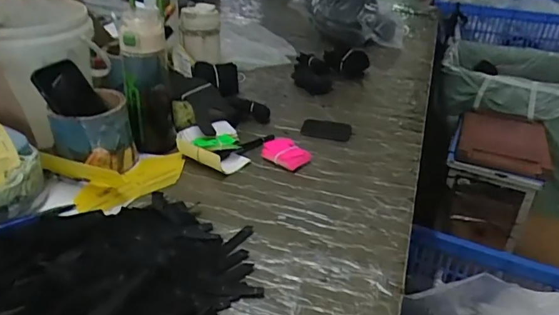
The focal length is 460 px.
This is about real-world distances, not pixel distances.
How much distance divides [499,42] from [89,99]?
1.546 metres

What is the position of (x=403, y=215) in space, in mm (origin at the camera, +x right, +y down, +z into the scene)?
(168, 78, 627)

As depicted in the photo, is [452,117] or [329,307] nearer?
[329,307]

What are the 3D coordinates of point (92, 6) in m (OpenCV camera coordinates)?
(-0.605, -0.488, 1.498)

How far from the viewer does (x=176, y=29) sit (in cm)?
90.2

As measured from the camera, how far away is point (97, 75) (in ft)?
2.695

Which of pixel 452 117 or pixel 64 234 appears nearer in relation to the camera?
pixel 64 234

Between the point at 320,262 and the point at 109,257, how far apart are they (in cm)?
23.5

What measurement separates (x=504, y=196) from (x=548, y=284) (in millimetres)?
427

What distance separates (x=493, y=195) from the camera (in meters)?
1.201

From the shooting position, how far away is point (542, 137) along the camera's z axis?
1.314m

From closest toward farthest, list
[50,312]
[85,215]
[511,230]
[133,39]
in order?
[50,312]
[85,215]
[133,39]
[511,230]

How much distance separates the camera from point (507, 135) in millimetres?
1319

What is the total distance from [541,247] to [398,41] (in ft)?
2.787

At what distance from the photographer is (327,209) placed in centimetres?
63.1

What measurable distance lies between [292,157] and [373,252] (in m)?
0.222

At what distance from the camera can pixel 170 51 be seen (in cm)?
86.4

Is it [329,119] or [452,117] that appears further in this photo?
[452,117]

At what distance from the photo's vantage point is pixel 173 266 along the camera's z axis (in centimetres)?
50.0

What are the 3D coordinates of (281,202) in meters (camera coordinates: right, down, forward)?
(0.004, 0.062, 0.641)

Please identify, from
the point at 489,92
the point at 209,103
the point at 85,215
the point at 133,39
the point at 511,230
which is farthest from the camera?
the point at 489,92

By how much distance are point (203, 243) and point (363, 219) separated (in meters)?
0.211

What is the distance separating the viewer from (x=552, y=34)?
1.703 meters
